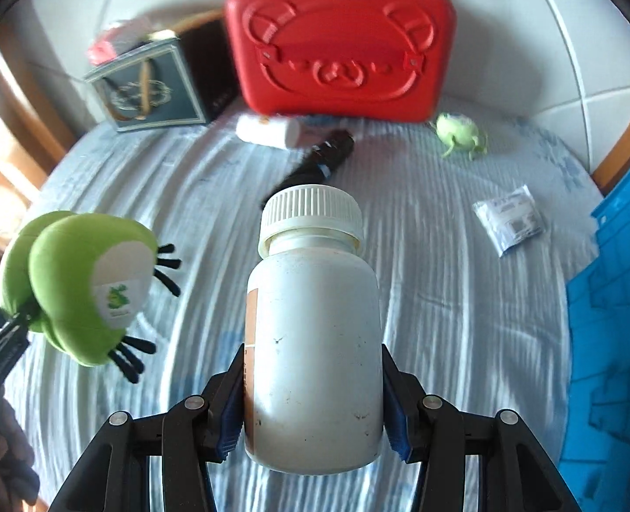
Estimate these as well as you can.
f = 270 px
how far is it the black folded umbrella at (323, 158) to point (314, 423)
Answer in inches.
Close to 11.5 inches.

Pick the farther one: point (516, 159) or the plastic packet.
Point (516, 159), by depth.

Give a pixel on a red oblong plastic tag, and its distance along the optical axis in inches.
I can't spot any red oblong plastic tag.

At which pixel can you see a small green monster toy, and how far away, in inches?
(459, 134), 12.5 inches

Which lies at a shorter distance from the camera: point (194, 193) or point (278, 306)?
Point (278, 306).

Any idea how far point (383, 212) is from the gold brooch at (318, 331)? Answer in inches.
I can't tell, because I don't see any gold brooch.

